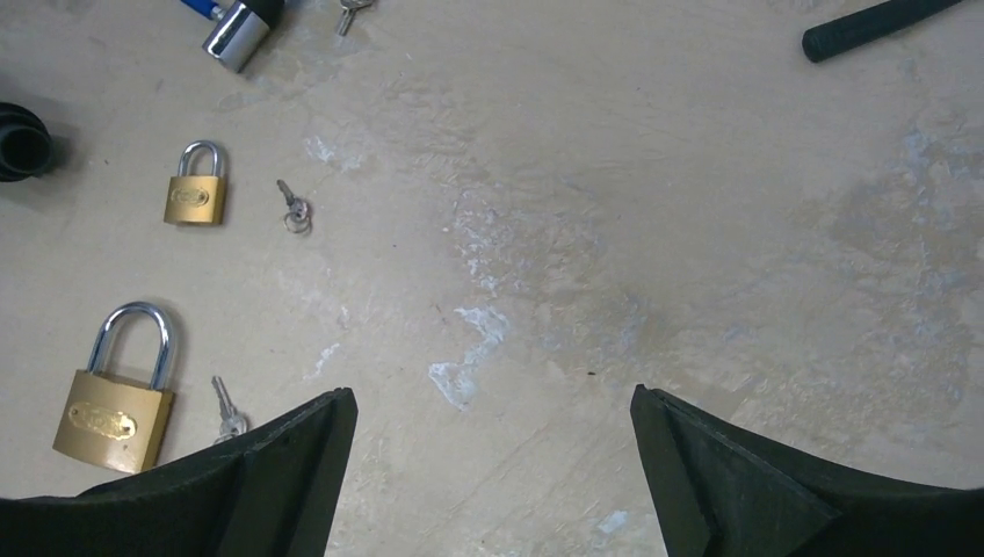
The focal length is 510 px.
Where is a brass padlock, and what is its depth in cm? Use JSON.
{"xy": [114, 417], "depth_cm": 30.4}
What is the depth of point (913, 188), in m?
0.265
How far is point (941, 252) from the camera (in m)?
0.258
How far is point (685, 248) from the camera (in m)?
0.280
